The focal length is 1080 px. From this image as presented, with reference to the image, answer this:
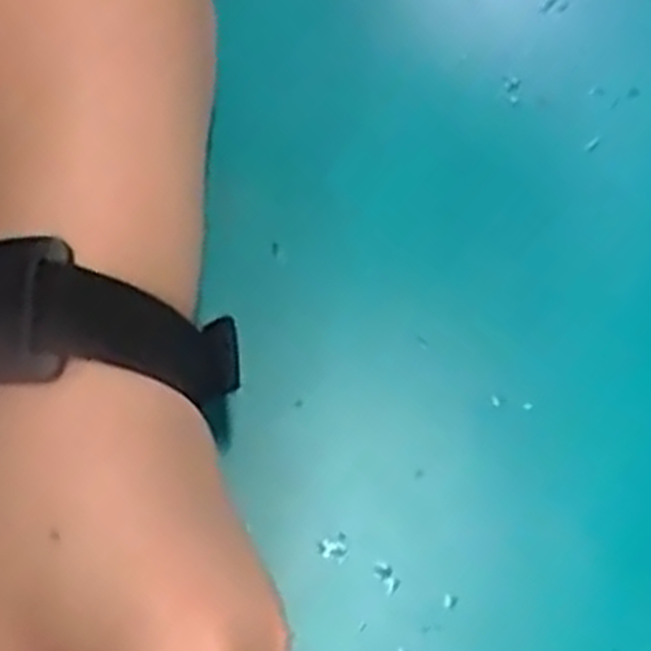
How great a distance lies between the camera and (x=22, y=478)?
0.232 meters

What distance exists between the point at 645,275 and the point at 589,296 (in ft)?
0.114

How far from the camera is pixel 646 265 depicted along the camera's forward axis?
44.7 cm

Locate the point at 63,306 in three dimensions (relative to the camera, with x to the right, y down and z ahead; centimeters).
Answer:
(-6.0, -0.4, 24.7)

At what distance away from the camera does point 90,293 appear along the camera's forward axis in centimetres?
25.0

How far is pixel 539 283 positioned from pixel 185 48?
0.823ft

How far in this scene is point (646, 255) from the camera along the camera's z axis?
44.5 centimetres

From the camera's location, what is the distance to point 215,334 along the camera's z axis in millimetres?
283

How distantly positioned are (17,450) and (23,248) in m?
0.048

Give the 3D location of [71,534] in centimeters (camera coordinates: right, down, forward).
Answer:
(-5.3, 4.4, 22.3)

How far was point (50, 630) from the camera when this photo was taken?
0.220m

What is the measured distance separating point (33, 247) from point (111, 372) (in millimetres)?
34

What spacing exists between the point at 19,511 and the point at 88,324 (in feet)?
0.152

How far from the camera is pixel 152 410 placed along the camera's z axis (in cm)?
25.3

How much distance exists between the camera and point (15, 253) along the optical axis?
25.2 centimetres

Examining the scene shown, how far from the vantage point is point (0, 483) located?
23.5cm

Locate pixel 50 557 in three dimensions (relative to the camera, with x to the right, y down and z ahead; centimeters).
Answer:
(-5.8, 4.9, 22.3)
